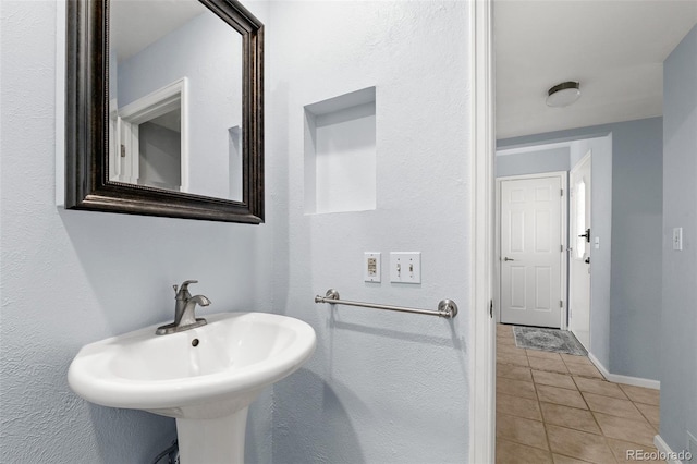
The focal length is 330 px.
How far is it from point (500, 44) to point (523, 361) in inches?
107

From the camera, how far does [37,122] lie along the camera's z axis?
72 cm

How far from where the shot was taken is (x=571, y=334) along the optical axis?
12.7 feet

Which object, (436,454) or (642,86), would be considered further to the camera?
(642,86)

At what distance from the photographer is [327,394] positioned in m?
1.24

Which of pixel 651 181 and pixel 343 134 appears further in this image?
pixel 651 181

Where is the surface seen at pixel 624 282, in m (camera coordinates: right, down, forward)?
(2.31, 0.42, 2.72)

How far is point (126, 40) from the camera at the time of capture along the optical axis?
85 centimetres

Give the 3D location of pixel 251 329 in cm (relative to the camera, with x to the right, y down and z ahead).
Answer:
(-31, 31, 104)

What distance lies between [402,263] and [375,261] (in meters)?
0.10

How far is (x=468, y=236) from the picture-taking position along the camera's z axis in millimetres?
996

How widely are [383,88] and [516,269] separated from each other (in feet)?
13.0

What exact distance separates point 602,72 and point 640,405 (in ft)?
7.67

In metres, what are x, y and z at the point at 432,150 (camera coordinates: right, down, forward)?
(0.27, -0.26, 1.05)

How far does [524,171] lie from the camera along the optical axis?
4.29m

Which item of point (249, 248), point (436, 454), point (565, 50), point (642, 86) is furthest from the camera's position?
point (642, 86)

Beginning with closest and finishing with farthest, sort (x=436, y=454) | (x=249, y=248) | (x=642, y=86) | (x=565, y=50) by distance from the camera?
(x=436, y=454)
(x=249, y=248)
(x=565, y=50)
(x=642, y=86)

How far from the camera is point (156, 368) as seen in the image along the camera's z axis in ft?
2.72

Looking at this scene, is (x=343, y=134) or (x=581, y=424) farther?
(x=581, y=424)

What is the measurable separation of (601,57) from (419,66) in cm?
161

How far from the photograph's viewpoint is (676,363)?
1.71 metres

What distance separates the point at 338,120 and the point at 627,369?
10.4 ft

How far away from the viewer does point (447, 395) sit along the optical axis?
1.02m
